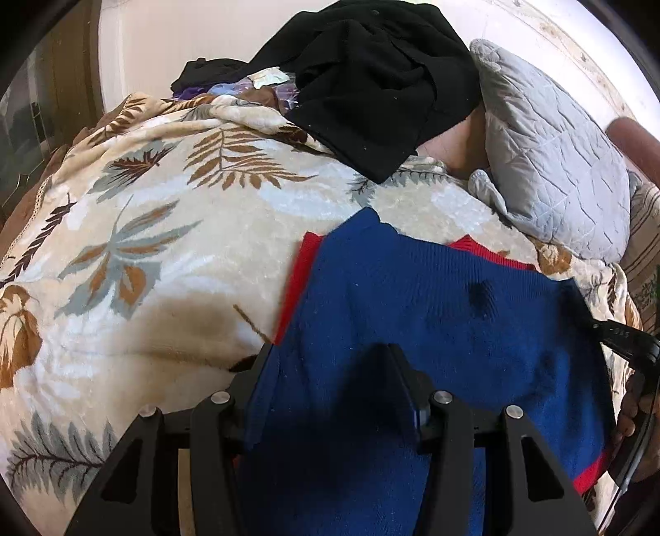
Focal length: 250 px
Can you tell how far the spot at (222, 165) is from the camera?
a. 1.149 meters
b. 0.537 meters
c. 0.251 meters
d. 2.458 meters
c.

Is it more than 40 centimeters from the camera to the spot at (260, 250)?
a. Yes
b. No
b.

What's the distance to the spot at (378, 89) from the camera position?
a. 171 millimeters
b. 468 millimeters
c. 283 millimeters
c.

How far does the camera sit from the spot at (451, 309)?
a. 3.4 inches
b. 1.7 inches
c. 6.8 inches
c.

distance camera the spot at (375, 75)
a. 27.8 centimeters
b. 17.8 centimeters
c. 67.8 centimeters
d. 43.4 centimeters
a.

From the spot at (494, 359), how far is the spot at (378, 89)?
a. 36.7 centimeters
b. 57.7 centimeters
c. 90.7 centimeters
a.

